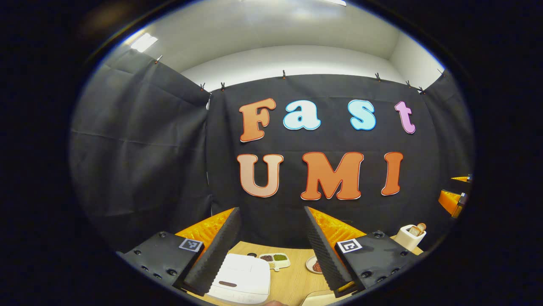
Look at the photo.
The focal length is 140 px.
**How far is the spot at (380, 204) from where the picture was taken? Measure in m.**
0.555 m.

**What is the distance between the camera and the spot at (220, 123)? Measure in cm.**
It's roughly 98.7 cm from the lens.

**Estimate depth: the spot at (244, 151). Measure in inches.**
The spot at (244, 151) sits about 35.1 in away.

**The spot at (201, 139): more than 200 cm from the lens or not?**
no

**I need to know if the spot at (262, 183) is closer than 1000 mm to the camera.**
yes

